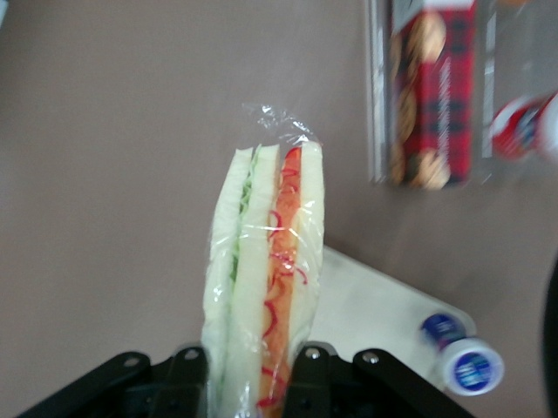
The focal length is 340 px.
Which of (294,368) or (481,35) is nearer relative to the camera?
(294,368)

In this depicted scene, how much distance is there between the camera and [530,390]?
0.431 meters

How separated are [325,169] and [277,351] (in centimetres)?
30.3

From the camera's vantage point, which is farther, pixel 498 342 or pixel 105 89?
pixel 498 342

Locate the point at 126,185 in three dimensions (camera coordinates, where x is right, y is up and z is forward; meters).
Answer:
(-0.189, 0.029, 0.406)

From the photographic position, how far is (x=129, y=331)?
43.7cm

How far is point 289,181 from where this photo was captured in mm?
164

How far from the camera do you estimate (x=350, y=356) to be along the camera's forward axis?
429mm

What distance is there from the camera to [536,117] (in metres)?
0.244

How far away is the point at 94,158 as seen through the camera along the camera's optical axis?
402 millimetres

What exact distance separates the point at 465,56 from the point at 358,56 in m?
0.132

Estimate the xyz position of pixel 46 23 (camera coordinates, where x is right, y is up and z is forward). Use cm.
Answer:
(-26.9, 21.3, 38.0)

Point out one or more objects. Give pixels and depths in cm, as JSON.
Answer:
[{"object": "sandwich", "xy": [265, 287], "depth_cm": 12.7}]

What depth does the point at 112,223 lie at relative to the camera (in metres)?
0.415

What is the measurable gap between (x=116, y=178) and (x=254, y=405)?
0.372m

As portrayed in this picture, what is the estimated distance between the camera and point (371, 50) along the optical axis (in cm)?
37.1

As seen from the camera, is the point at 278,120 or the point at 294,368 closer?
the point at 294,368

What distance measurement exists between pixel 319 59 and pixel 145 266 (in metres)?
0.325
